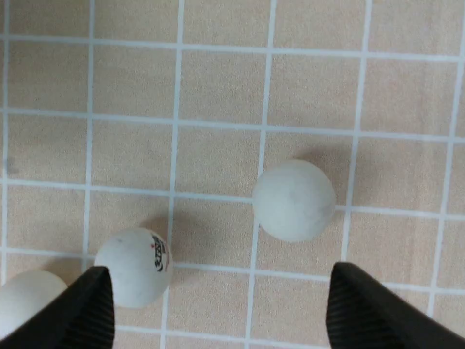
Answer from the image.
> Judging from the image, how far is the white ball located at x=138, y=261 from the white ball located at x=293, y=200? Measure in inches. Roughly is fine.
approx. 3 in
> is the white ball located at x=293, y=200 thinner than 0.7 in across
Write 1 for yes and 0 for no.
0
